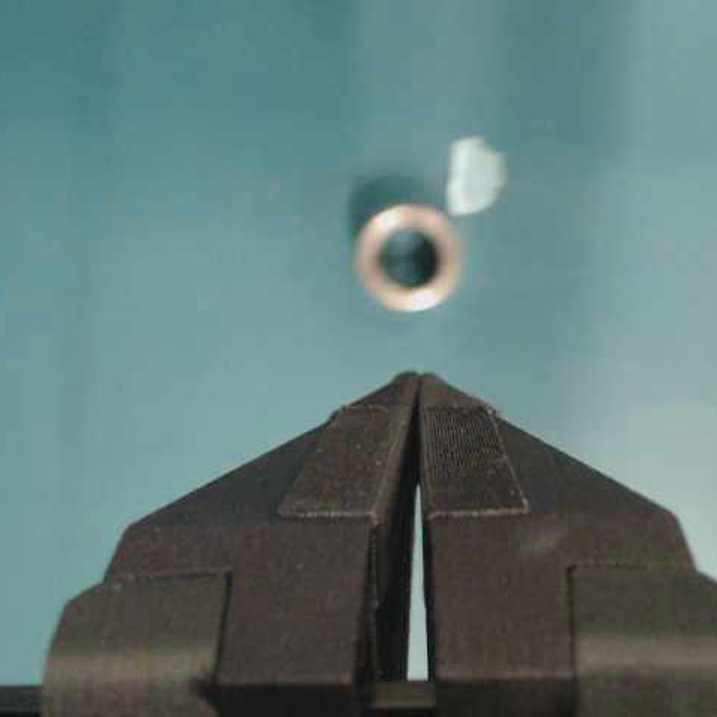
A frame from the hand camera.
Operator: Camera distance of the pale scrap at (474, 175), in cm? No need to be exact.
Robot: 22 centimeters
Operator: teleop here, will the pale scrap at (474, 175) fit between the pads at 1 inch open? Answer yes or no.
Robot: yes
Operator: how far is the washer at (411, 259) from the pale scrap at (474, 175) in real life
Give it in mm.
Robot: 24 millimeters
